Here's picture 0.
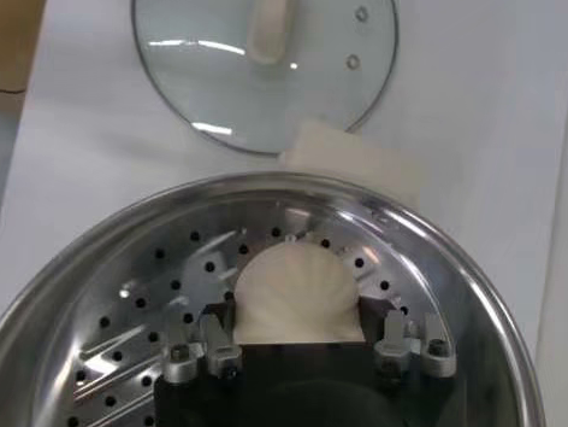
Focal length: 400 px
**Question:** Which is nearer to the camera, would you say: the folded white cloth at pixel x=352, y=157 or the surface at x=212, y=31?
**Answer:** the folded white cloth at pixel x=352, y=157

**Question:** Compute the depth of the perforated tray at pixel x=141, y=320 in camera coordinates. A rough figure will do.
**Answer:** ~0.25 m

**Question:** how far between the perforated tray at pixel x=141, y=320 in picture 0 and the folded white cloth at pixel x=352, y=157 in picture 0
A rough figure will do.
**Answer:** ~0.17 m

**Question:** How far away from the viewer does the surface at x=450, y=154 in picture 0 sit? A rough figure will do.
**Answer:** ~0.45 m

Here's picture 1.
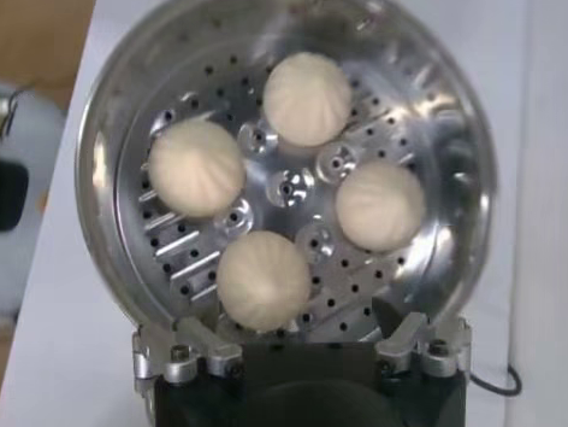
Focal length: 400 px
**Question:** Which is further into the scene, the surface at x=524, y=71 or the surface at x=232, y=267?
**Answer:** the surface at x=524, y=71

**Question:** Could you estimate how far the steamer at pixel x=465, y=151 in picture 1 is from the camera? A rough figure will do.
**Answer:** ~0.31 m

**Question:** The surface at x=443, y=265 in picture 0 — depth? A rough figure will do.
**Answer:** ~0.22 m

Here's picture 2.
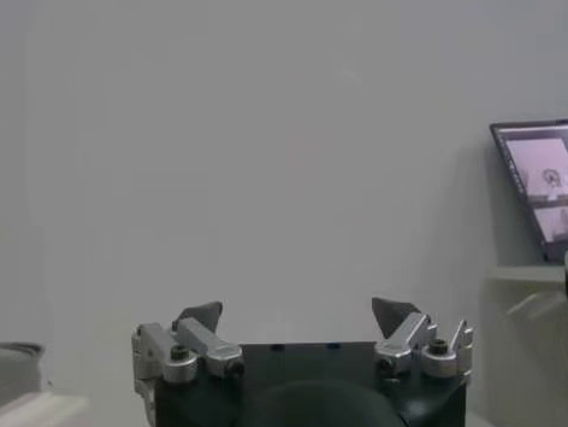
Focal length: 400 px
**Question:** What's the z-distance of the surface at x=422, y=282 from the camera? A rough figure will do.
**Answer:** ~0.69 m

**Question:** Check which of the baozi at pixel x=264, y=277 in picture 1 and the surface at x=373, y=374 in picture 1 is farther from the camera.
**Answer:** the baozi at pixel x=264, y=277 in picture 1

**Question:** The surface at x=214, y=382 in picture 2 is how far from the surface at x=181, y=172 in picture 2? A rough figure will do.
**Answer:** ~0.53 m

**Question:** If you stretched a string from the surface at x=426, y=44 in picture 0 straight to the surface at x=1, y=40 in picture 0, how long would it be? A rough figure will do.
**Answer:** ~1.18 m

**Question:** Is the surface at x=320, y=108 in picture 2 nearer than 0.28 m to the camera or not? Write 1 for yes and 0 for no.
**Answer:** 0

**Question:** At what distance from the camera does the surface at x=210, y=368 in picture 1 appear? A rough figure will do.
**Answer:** ~0.15 m

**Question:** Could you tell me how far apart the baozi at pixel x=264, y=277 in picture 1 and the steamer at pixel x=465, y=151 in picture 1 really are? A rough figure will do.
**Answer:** ~0.19 m

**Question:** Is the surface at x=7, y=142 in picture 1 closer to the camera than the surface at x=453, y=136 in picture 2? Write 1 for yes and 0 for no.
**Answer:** 0

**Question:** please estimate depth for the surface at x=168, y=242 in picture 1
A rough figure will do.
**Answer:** ~0.33 m

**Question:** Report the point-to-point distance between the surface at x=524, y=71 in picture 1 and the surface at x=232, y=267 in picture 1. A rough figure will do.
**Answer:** ~0.53 m

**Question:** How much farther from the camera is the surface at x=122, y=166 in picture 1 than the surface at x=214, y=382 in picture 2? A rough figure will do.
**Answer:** 0.18 m

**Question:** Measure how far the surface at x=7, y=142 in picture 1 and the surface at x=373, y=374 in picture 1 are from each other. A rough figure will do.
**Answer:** ~1.09 m

